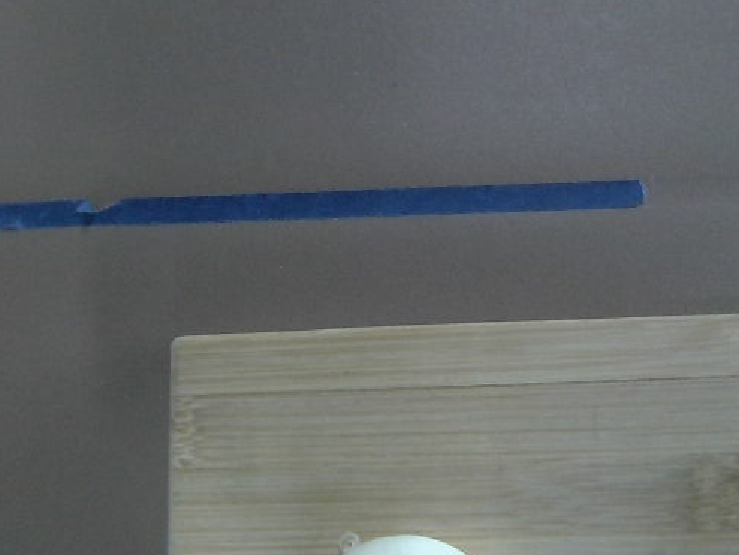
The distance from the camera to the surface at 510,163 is 24.1 cm.
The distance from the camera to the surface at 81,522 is 24.4 cm.
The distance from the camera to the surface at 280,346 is 22.7 cm.
